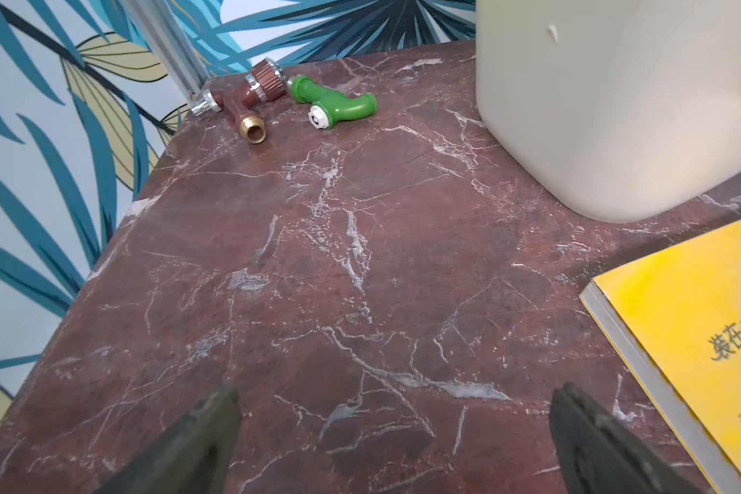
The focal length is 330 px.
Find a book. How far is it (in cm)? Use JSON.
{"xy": [736, 350], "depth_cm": 16.0}
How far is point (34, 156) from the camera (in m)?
0.288
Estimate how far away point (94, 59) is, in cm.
34.9
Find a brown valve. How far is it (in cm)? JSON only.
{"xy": [247, 103], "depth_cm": 36.0}
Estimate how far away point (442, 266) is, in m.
0.226
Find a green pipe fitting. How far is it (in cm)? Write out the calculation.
Position in the image: (332, 104)
Edge pixels: (324, 128), (335, 90)
Apparent span = √((335 - 324)² + (128 - 90)²) = 40 px
True span ≈ 3.9 cm
Depth = focal length × true span / apparent span = 330 × 3.9 / 40 = 32.2 cm
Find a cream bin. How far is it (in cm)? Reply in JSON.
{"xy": [635, 73], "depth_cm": 15.2}
